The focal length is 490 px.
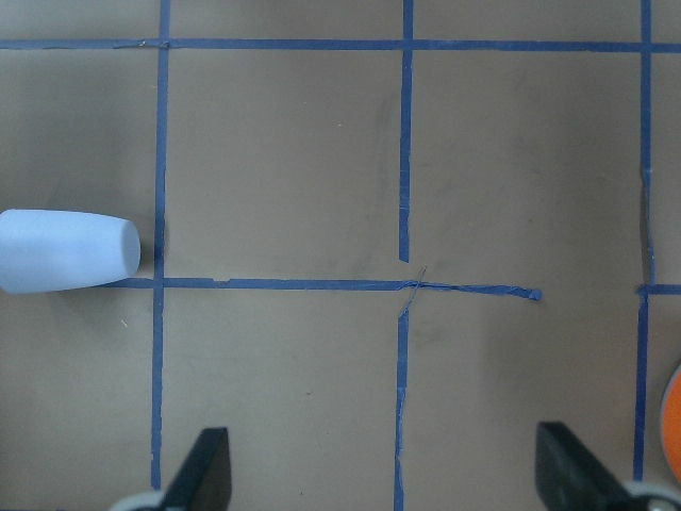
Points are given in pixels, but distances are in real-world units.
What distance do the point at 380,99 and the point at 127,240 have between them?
0.274 metres

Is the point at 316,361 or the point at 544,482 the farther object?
the point at 316,361

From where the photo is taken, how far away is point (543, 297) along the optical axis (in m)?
0.489

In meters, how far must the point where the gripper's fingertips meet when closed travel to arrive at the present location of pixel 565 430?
0.056

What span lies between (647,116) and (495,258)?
205 millimetres

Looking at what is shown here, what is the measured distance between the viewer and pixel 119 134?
0.491 meters

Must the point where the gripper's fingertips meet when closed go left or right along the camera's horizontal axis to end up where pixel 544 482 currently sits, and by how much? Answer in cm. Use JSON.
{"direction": "right", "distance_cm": 4.5}

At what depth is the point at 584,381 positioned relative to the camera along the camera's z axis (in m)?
0.490

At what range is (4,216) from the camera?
431mm

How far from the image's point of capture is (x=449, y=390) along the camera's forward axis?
492 millimetres

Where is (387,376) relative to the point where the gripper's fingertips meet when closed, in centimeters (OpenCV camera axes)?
(3.4, 6.1, 33.2)

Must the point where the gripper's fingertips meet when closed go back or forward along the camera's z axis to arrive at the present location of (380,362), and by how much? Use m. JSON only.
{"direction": "forward", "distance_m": 0.331}

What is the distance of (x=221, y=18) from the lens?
48.8 cm

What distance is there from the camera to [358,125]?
48.9 cm

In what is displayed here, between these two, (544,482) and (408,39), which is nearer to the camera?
(544,482)

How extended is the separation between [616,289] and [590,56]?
23.1 cm

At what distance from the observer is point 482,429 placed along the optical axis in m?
0.492

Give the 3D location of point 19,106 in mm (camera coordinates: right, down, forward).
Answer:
(-322, -150, 491)

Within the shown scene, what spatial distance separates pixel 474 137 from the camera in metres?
0.488

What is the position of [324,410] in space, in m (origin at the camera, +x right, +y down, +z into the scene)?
(-0.018, 0.153, 0.493)

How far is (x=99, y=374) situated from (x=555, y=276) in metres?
0.465

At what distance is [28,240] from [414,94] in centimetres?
37.5

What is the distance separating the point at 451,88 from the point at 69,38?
38.3 cm

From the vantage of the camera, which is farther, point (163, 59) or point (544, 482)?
point (163, 59)

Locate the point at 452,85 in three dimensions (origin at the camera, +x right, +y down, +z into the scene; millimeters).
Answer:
(109, -169, 487)
